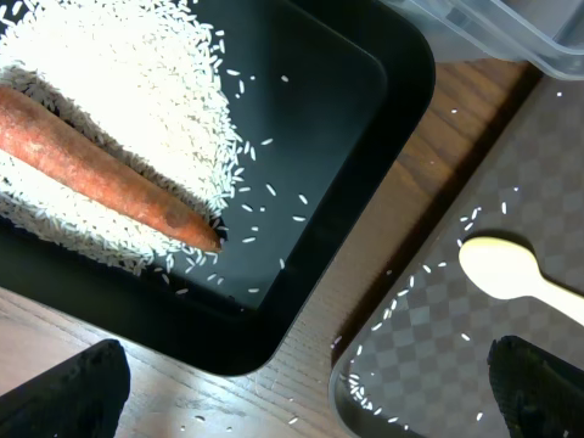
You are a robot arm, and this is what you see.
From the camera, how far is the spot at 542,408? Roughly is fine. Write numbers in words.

Three inches

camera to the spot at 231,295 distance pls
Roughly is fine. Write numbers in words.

Nine inches

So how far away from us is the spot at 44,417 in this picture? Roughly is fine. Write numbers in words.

Three inches

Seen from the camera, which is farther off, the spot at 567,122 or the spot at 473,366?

The spot at 473,366

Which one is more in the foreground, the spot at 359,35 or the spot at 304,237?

The spot at 359,35

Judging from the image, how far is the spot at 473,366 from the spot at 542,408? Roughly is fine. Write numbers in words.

Eight inches

